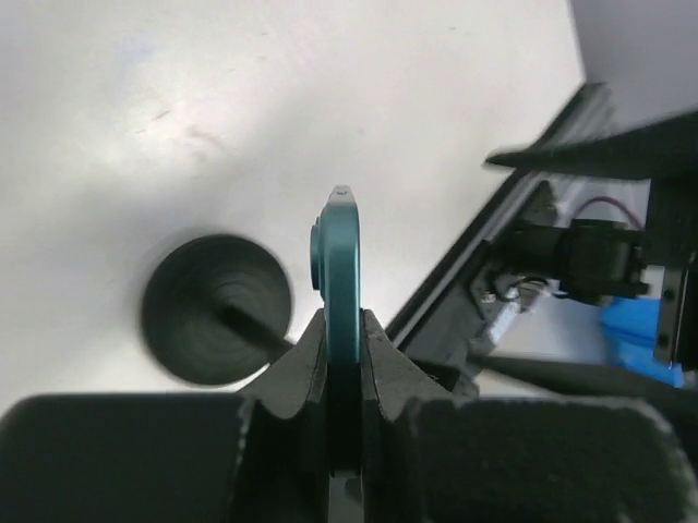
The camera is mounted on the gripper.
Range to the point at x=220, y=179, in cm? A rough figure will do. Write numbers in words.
Thirty centimetres.
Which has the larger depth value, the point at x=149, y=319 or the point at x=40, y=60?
The point at x=149, y=319.
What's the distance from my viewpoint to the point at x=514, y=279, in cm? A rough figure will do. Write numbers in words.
Fifty-four centimetres.
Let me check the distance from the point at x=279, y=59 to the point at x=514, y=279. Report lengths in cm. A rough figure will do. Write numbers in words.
Thirty-eight centimetres.
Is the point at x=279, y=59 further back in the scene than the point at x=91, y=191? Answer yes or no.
Yes.
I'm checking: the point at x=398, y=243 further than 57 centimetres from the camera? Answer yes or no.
No.
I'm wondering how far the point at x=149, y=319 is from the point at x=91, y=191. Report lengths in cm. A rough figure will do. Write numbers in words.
Nine centimetres.
